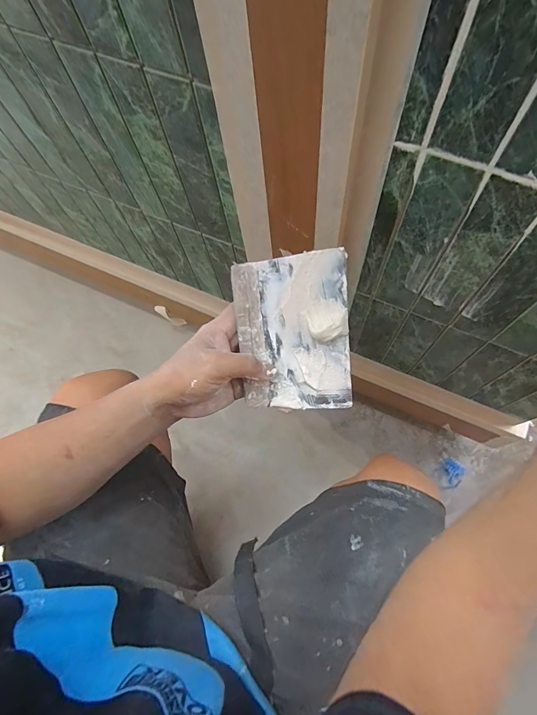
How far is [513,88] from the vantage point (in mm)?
190

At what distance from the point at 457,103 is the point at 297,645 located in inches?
18.42

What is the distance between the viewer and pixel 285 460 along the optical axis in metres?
0.716

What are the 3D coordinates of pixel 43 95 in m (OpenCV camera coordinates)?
(-0.230, -0.272, 0.385)

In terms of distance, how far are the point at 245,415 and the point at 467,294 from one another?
0.489 metres

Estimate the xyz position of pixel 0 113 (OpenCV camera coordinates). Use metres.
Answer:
(-0.323, -0.299, 0.457)

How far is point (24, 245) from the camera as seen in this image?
31.65 inches

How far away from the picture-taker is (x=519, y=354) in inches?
15.26

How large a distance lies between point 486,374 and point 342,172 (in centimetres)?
33.8

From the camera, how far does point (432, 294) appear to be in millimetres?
368

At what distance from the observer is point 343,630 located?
1.087 ft

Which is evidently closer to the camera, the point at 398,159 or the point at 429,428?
the point at 398,159

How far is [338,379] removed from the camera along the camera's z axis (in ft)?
1.045

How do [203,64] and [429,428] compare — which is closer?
[203,64]

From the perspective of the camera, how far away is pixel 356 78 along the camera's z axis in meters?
0.213

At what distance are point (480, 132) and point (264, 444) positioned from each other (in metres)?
0.608

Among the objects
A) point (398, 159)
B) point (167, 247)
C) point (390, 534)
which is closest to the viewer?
point (398, 159)

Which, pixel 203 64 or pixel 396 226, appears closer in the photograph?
pixel 203 64

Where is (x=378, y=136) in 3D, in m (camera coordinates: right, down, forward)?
(0.082, -0.162, 0.251)

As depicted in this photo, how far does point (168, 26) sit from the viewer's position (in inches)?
10.17

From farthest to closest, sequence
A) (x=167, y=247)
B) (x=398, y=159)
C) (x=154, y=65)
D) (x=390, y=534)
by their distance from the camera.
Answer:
(x=167, y=247)
(x=390, y=534)
(x=154, y=65)
(x=398, y=159)

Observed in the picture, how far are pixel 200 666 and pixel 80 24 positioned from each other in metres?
0.508

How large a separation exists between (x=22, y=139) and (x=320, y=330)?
1.586 feet
